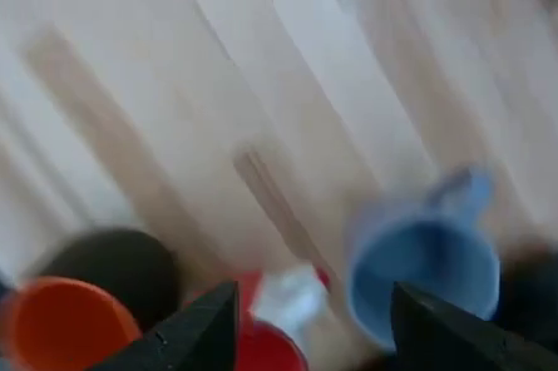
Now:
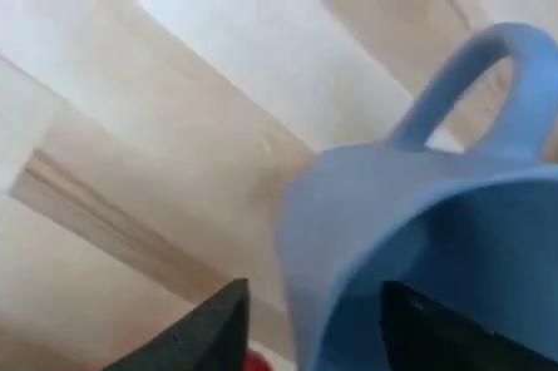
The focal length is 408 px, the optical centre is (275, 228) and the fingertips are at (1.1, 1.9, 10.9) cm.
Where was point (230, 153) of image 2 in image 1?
[338, 177]
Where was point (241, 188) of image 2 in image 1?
[337, 196]
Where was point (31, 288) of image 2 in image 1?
[221, 215]
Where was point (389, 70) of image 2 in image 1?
[426, 149]
